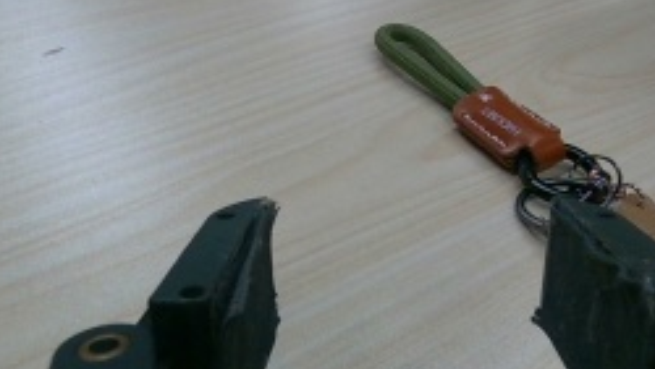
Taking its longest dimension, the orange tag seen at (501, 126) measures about 4 cm.
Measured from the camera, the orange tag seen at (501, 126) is 19 cm away.
